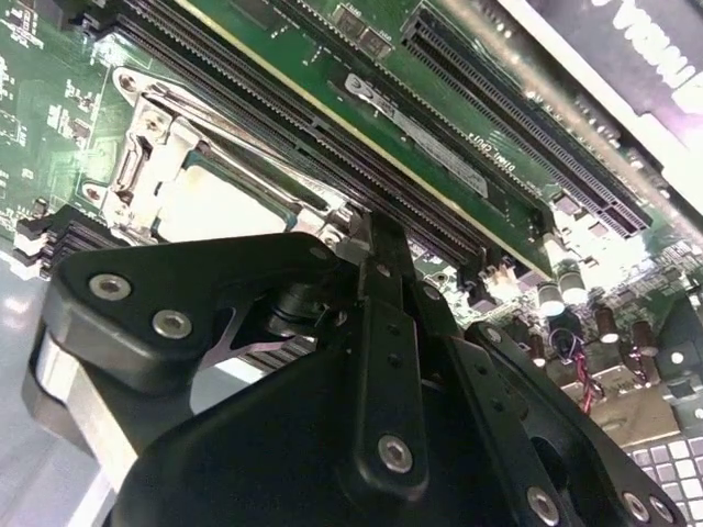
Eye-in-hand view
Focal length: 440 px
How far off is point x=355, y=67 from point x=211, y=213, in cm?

8 cm

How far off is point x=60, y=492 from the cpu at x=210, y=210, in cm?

13 cm

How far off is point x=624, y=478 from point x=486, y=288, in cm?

7 cm

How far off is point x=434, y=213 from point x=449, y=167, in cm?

3 cm

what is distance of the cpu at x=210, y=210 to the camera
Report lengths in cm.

16 cm

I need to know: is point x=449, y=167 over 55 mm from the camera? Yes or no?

yes

